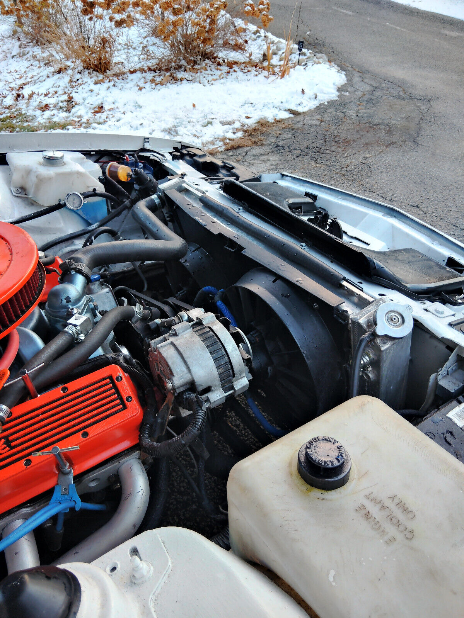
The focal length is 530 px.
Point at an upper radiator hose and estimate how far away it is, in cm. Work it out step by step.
Pixel: (132, 248)
Edges: (61, 269), (174, 231)
Span in the image = sqrt((174 - 61)^2 + (269 - 231)^2) = 119 px
Actual span: about 25.1 cm
Distance from the camera = focal length * actual span / span in the image = 530 * 25.1 / 119 = 111.8 cm
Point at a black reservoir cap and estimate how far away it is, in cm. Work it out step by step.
Pixel: (324, 463)
Edges: (307, 442), (343, 485)
Span in the image = sqrt((343 - 307)^2 + (485 - 442)^2) = 56 px
Actual span: about 7.2 cm
Distance from the camera = focal length * actual span / span in the image = 530 * 7.2 / 56 = 68.1 cm
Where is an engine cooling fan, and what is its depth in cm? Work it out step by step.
Pixel: (286, 348)
Edges: (252, 270), (316, 415)
Span in the image = sqrt((316 - 252)^2 + (415 - 270)^2) = 158 px
Actual span: about 31.1 cm
Distance from the camera = focal length * actual span / span in the image = 530 * 31.1 / 158 = 104.3 cm
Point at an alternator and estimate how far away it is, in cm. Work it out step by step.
Pixel: (202, 358)
Edges: (151, 342), (250, 375)
Span in the image = sqrt((250 - 151)^2 + (375 - 342)^2) = 104 px
Actual span: about 18.0 cm
Distance from the camera = focal length * actual span / span in the image = 530 * 18.0 / 104 = 91.7 cm
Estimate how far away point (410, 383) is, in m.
0.983
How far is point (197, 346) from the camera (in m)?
0.892
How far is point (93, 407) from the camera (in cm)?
88.2
